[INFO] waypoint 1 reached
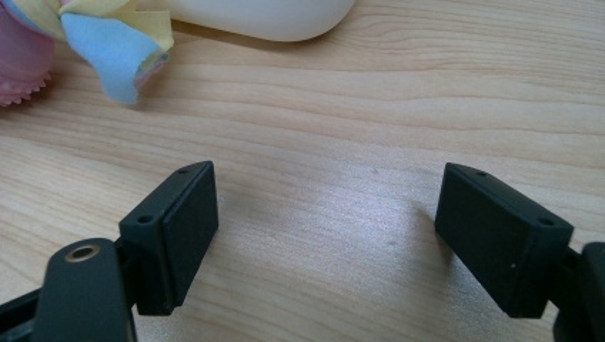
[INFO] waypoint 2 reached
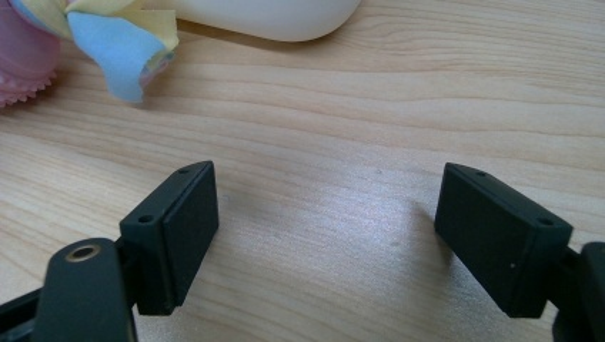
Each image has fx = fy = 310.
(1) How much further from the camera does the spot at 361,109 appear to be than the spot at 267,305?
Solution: 0.034 m.
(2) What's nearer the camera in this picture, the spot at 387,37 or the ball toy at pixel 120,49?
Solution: The ball toy at pixel 120,49.
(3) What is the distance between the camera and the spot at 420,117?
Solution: 0.123 m.
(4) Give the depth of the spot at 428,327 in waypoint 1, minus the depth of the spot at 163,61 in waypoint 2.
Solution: -0.026 m.
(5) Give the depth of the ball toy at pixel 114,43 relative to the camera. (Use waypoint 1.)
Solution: 0.104 m.
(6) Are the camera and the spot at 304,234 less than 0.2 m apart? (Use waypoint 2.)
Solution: Yes.
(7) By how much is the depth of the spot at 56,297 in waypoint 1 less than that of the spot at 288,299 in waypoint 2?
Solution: 0.046 m.
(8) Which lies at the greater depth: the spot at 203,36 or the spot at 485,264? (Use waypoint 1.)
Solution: The spot at 203,36.
